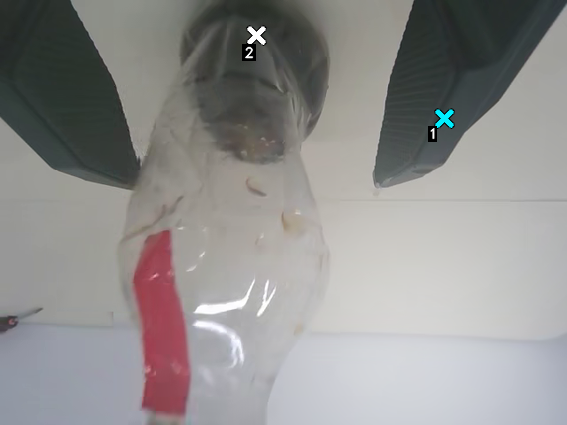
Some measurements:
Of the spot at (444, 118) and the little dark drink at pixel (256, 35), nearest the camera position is the spot at (444, 118).
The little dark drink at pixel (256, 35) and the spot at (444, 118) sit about 7.6cm from each other.
